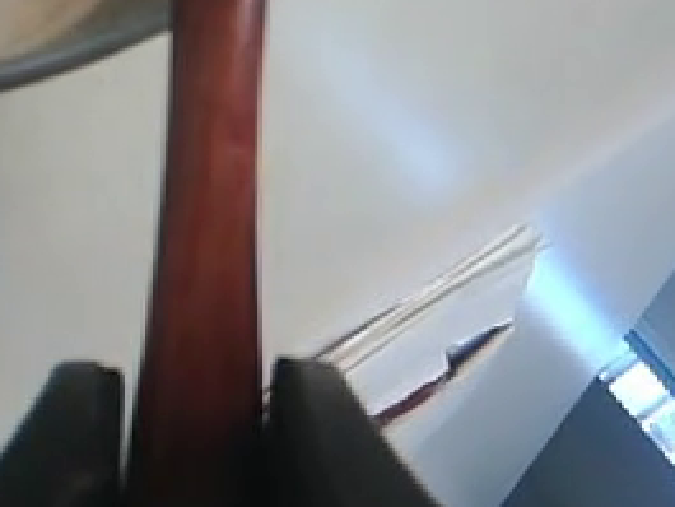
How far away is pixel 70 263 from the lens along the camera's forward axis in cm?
32.8

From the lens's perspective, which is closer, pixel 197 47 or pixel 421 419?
pixel 197 47

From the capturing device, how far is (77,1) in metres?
0.126

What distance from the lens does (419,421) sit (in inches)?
32.12

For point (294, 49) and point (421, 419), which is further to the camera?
point (421, 419)

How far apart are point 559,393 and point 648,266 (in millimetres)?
287

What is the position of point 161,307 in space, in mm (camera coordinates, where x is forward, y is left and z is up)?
(102, 14, -4)

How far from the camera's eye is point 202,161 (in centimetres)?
9.9

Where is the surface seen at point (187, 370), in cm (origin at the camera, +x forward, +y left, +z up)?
(10.2, 1.2, -0.9)

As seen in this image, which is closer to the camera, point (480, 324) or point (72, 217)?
point (72, 217)

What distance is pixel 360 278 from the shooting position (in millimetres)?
509

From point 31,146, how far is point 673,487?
7.128ft

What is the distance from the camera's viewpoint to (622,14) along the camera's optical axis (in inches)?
18.00

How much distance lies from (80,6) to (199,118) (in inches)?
1.38

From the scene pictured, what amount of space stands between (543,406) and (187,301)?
1.124 meters

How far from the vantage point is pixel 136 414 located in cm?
10.5

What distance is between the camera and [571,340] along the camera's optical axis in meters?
0.977

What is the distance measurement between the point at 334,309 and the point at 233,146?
1.386 feet

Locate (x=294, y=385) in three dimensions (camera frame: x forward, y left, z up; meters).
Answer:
(0.111, 0.004, -0.011)

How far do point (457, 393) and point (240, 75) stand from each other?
73.9 centimetres

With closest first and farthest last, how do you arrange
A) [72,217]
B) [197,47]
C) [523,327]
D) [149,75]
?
[197,47] → [149,75] → [72,217] → [523,327]

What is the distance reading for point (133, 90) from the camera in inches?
10.90

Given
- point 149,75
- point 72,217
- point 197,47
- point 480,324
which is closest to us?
point 197,47
